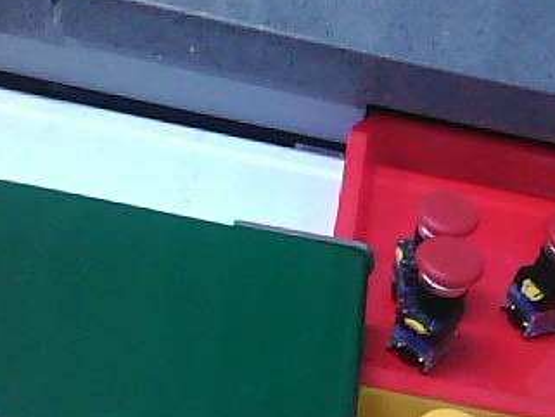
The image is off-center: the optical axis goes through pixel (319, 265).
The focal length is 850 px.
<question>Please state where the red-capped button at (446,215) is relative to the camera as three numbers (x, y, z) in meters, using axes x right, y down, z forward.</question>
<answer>(0.073, -0.029, 0.491)</answer>
